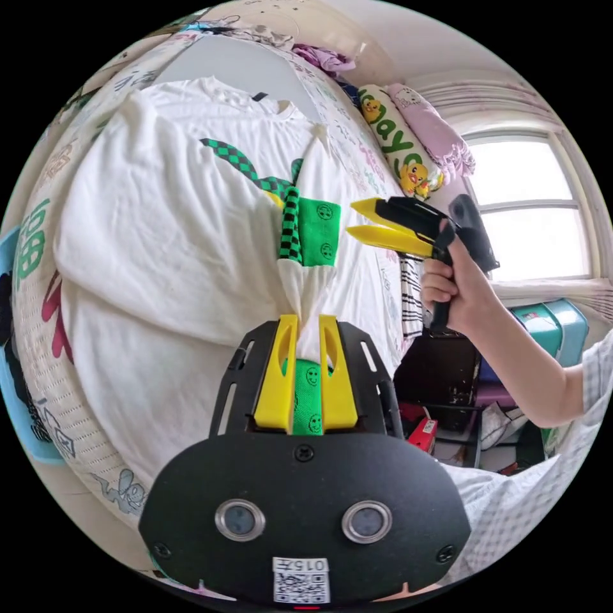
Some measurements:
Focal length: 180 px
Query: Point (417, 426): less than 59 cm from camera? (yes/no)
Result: no
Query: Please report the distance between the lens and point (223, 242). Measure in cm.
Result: 14.8 cm
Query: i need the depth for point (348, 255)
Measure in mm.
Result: 291 mm
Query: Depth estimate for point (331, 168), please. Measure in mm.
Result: 290 mm
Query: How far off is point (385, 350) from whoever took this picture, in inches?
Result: 16.1 in
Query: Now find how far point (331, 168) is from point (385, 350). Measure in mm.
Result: 424 mm
